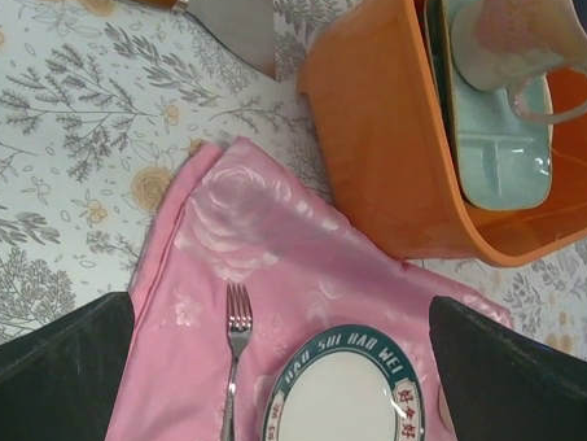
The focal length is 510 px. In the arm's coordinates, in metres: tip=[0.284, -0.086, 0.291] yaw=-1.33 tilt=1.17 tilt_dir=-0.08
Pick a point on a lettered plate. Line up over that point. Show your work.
Lettered plate: pixel (344, 414)
Going straight down, the gripper lands at: (60, 324)
Gap right in the image ≈ 0.262 m
Gap up in the image ≈ -0.079 m
Image right, in the arm's axes = (cos(yaw), sin(yaw)) = (cos(-1.33), sin(-1.33)) = (0.238, -0.971)
Image up, in the arm's axes = (-sin(yaw), cos(yaw)) = (0.971, 0.238)
Move = gap right * image right + gap up * image up = 0.262 * (0.238, -0.971) + (-0.079) * (0.971, 0.238) = (-0.014, -0.273) m
New position = tip + move = (0.284, -0.086) + (-0.014, -0.273) = (0.270, -0.359) m
Length of the move = sqrt((-0.014)^2 + (-0.273)^2) = 0.273 m
Lined up before the move (within 0.02 m)? 0.273 >= 0.02, so no
